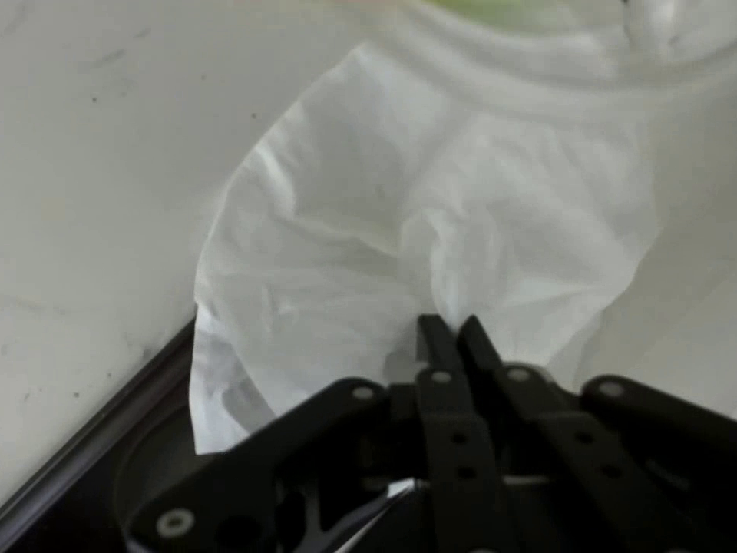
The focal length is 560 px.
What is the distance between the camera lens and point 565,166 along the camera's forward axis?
0.577ft

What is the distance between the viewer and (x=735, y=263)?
0.249 meters

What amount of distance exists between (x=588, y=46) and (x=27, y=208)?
0.163m

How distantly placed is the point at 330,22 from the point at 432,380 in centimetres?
9.5

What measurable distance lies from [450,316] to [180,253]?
8.1 cm

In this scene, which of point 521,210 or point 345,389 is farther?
point 521,210

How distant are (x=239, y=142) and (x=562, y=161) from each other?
97mm

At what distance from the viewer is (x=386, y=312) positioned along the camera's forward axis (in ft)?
0.552

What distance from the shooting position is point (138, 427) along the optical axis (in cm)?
17.6

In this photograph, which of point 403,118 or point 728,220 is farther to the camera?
point 728,220

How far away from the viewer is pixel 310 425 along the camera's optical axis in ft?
0.354

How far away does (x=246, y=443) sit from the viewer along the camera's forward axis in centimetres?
10.3

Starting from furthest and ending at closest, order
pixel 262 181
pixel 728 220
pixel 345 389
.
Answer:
1. pixel 728 220
2. pixel 262 181
3. pixel 345 389

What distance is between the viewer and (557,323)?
0.185 metres

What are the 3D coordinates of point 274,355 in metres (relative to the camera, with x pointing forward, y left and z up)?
(0.164, 0.028, -0.023)

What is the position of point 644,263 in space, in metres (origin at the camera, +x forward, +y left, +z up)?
(0.231, -0.111, 0.005)

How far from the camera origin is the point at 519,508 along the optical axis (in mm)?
87

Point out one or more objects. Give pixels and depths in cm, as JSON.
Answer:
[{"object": "tissue", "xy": [317, 269], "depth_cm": 16.6}]
